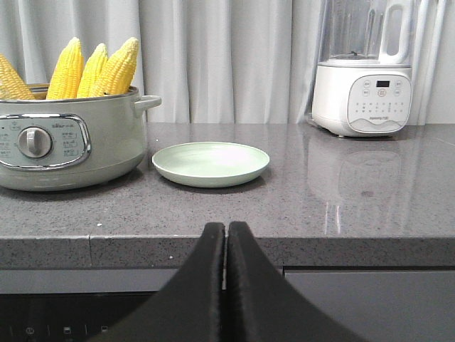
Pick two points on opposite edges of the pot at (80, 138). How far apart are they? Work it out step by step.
Actual span ≈ 12.0 cm
Opposite edges: (76, 99), (85, 186)
Span in the image = √((85 − 76)² + (186 − 99)²) = 87 px
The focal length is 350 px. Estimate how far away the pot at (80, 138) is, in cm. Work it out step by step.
Depth = focal length × actual span / span in the image = 350 × 12.0 / 87 = 48.3 cm
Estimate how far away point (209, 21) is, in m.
0.925
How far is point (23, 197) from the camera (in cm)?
49.1
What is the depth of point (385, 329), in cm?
45.9
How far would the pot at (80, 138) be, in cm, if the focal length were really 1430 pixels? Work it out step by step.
Depth = focal length × actual span / span in the image = 1430 × 12.0 / 87 = 197.2 cm
